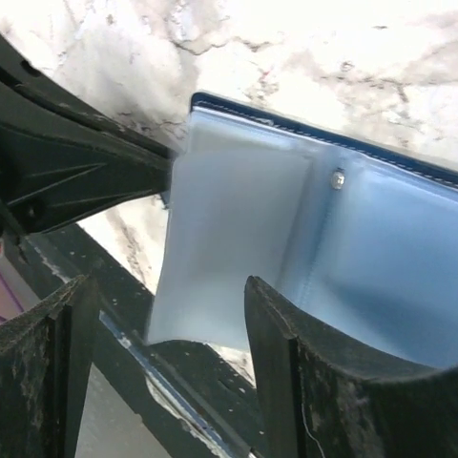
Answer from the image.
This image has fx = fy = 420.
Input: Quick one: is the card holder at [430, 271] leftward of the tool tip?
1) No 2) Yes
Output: 1) No
